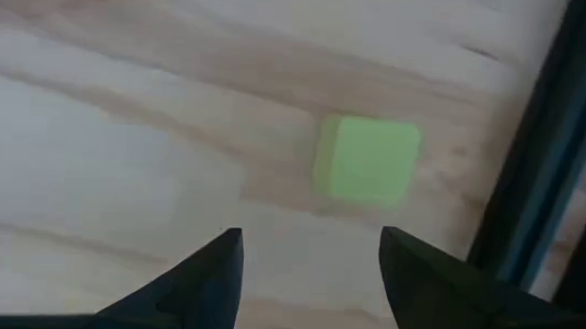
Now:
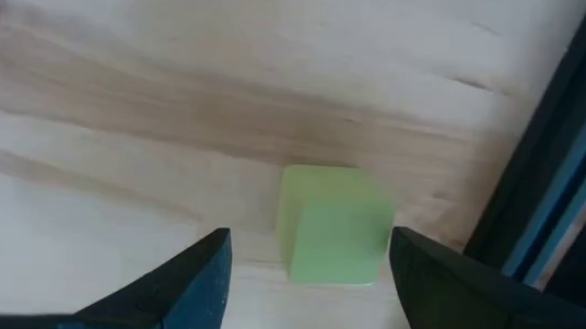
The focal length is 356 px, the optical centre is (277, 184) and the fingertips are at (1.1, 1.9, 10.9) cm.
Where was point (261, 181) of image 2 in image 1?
[304, 128]
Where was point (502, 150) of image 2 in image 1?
[512, 115]
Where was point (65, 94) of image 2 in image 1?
[159, 47]
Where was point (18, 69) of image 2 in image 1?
[123, 23]
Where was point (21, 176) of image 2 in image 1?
[112, 111]
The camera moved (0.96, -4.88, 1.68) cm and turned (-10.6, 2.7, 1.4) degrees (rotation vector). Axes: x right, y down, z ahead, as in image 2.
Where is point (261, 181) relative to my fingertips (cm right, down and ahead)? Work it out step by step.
In image 1: (304, 128)
Lens distortion: small
With the camera's turn undone = (304, 128) rotated by (10.6, -2.7, -1.4) degrees = (286, 57)
Parallax in y = 57 − 181 = -124 px
Pixels from centre = 57 − 184 = -127 px
Depth = (focal length × move down − pixels from centre × move ahead) ÷ parallax = (356 × (-4.88) − (-127) × 1.68) ÷ (-124) = (-1737.28 − (-213.36)) ÷ (-124) = -1523.92 ÷ (-124) = 12.3 cm
Right of the camera = (x − centre x) × depth ÷ focal length = (261 − 277) × 12.3 ÷ 356 = -0.6 cm
Down from the camera = (y − centre y) × depth ÷ focal length = (181 − 184) × 12.3 ÷ 356 = -0.1 cm
Offset = (right, down, depth) − fingertips = (-0.6, -0.1, 12.3) − (1.1, 1.9, 10.9) = (-1.7, -2.0, 1.4) cm
Is that point where the fingertips would close? no
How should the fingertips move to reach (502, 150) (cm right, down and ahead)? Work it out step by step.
In image 1: (512, 115)
Lens distortion: small
With the camera's turn undone = (512, 115) rotated by (10.6, -2.7, -1.4) degrees = (498, 41)
Parallax in y = 41 − 150 = -109 px
Pixels from centre = 41 − 184 = -143 px
Depth = (focal length × move down − pixels from centre × move ahead) ÷ parallax = (356 × (-4.88) − (-143) × 1.68) ÷ (-109) = (-1737.28 − (-240.24)) ÷ (-109) = -1497.04 ÷ (-109) = 13.7 cm
Right of the camera = (x − centre x) × depth ÷ focal length = (502 − 277) × 13.7 ÷ 356 = 8.7 cm
Down from the camera = (y − centre y) × depth ÷ focal length = (150 − 184) × 13.7 ÷ 356 = -1.3 cm
Offset = (right, down, depth) − fingertips = (8.7, -1.3, 13.7) − (1.1, 1.9, 10.9) = (7.6, -3.2, 2.8) cm
Is that point where the fingertips would close? no
